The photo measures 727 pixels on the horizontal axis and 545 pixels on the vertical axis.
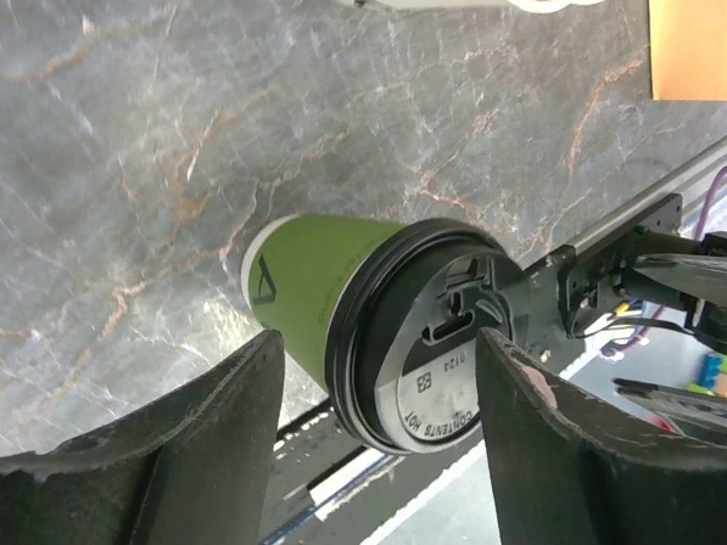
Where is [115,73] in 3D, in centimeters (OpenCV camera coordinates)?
(-9.6, -7.7, 20.7)

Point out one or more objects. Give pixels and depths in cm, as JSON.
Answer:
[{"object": "olive-green cup", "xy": [312, 281], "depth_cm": 19.5}]

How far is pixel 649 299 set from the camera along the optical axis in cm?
45.3

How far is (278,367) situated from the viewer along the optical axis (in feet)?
0.47

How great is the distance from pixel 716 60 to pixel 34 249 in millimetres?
470

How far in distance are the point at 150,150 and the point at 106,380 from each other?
0.335ft

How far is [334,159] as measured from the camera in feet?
0.91

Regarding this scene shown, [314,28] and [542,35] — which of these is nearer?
[314,28]

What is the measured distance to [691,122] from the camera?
0.51 meters

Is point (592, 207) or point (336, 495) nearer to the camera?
point (336, 495)

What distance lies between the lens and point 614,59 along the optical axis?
0.40 meters

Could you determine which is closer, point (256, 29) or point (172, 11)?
point (172, 11)

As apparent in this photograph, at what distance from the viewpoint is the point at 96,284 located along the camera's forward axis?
22.3 centimetres

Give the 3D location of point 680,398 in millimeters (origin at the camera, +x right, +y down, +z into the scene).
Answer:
(97, 38, 155)

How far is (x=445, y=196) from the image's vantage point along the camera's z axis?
32.9 centimetres

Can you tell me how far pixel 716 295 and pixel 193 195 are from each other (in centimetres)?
21.4

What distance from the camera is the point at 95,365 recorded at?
0.23 metres

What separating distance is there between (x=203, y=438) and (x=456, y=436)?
0.14 metres
